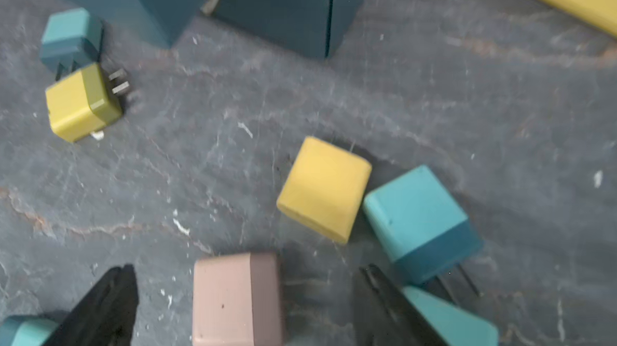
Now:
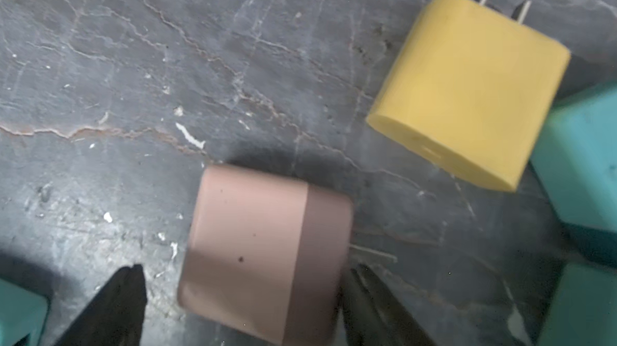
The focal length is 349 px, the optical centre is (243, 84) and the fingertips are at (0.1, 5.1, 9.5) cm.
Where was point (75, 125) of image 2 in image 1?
[114, 225]
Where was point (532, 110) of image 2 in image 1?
[351, 196]
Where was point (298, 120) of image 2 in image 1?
[243, 213]
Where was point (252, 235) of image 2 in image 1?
[226, 291]
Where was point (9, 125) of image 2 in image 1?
[75, 227]
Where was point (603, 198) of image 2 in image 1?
[390, 240]
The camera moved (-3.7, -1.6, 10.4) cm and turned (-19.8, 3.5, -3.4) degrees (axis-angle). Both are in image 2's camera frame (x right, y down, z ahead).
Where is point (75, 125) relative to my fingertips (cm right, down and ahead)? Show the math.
Match in image 1: (114, 225)
Lens distortion: small, but non-square pixels can throw off triangulation
Estimated depth ~ 13.9 cm
Right of the camera = (x - centre x) * depth / focal length = (75 - 243) * 13.9 / 349 = -6.7 cm
Down from the camera = (y - centre y) * depth / focal length = (125 - 84) * 13.9 / 349 = 1.6 cm
Offset = (right, down, depth) - fingertips = (-6.7, 1.6, 13.9) - (0.1, 5.1, 9.5) = (-6.8, -3.5, 4.4) cm
Between the fingers? no
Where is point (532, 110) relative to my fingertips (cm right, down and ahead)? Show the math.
Match in image 1: (351, 196)
Lens distortion: small
With the camera's turn undone = (351, 196) rotated by (19.8, -3.5, 3.4) degrees = (320, 76)
Shift in x = 320 - 532 = -212 px
Pixels from centre = 320 - 243 = 77 px
Depth = (focal length * move right - pixels from centre * move ahead) / shift = (349 * (-3.7) - 77 * 10.4) / (-212) = (-1291.3 - 800.8) / (-212) = -2092.1 / (-212) = 9.9 cm
Right of the camera = (x - centre x) * depth / focal length = (532 - 243) * 9.9 / 349 = 8.2 cm
Down from the camera = (y - centre y) * depth / focal length = (110 - 84) * 9.9 / 349 = 0.7 cm
Offset = (right, down, depth) - fingertips = (8.2, 0.7, 9.9) - (0.1, 5.1, 9.5) = (8.1, -4.4, 0.4) cm
Between the fingers? no
